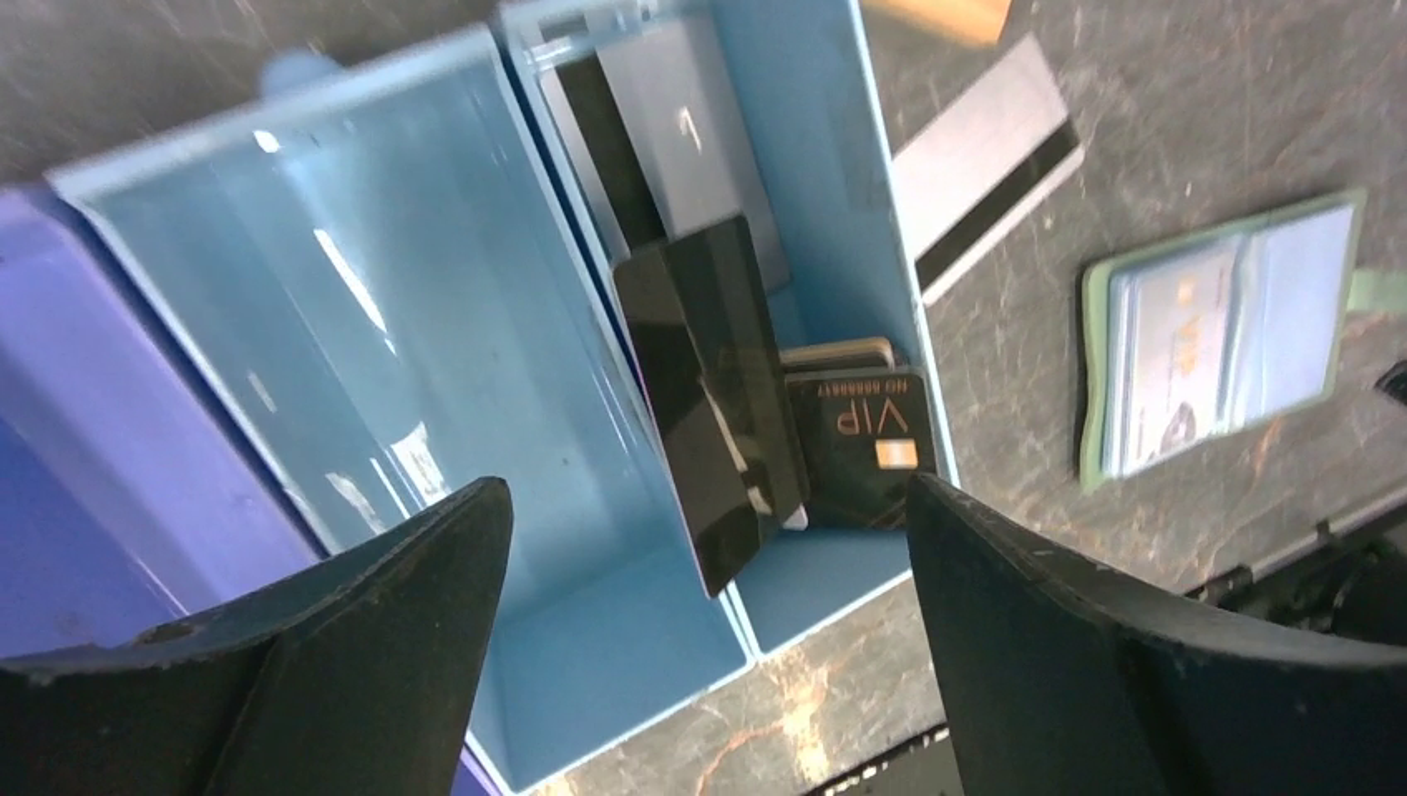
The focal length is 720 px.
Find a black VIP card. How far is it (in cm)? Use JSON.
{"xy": [861, 407], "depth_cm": 19.8}
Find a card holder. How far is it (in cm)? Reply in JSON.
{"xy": [1213, 307], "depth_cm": 30.3}
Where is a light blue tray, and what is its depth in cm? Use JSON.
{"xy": [334, 231], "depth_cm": 19.5}
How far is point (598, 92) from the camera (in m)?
0.204
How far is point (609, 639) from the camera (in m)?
0.223
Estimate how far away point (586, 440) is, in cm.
23.8
